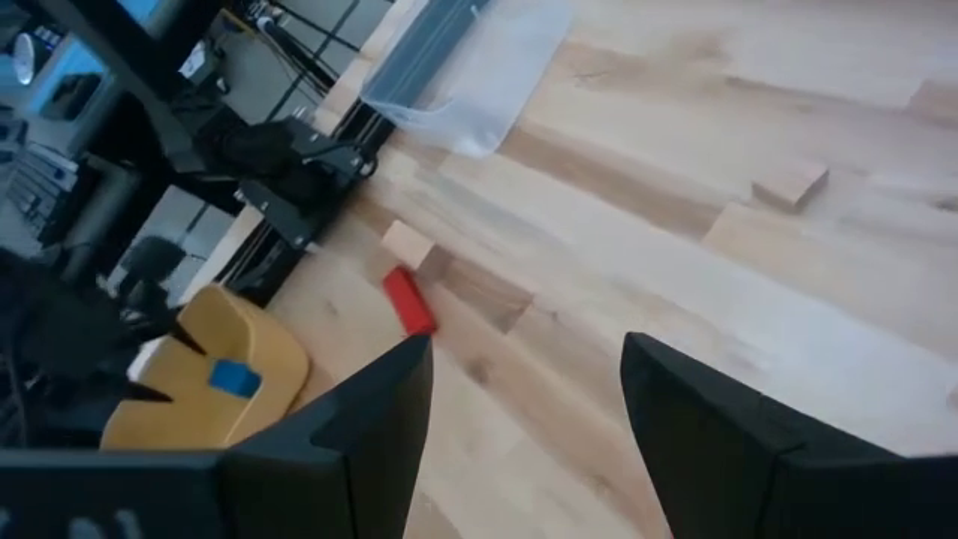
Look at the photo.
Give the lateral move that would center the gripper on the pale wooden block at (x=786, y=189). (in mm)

right 182 millimetres

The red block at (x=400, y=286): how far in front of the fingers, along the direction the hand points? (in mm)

318 millimetres

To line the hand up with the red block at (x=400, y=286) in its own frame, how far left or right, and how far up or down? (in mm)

left 88 millimetres, down 113 millimetres

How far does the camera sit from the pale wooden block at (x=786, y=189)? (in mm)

309 millimetres

